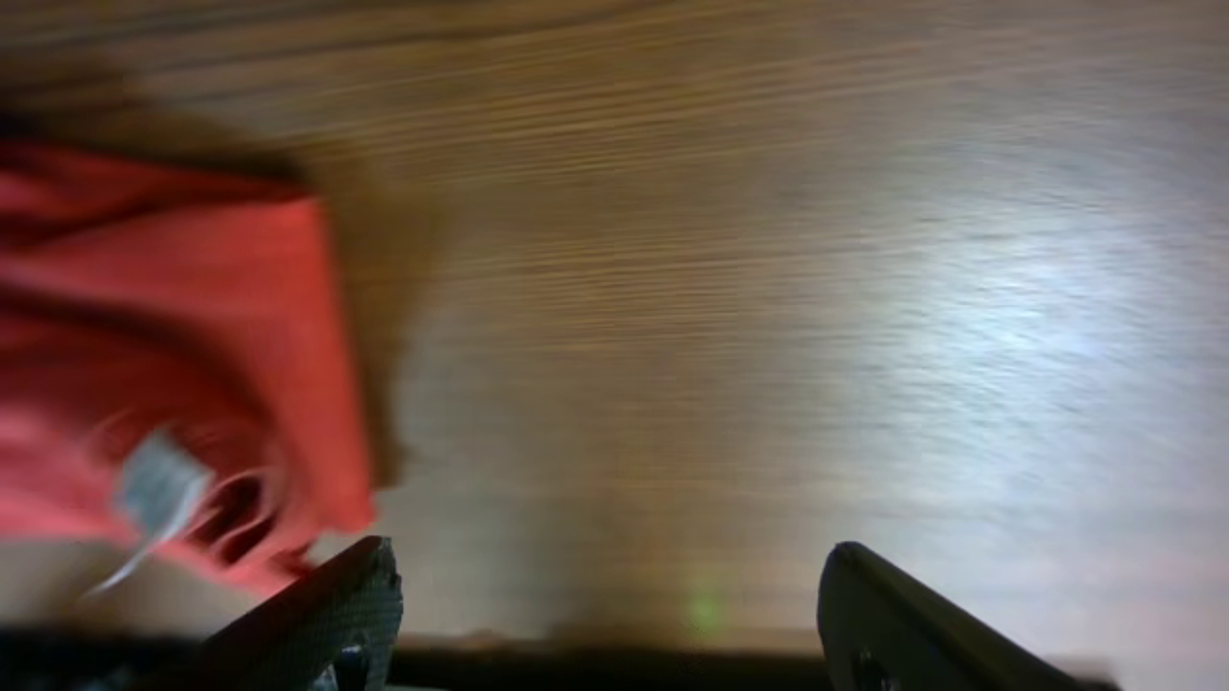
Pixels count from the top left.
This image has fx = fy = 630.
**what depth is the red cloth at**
~20.3 cm

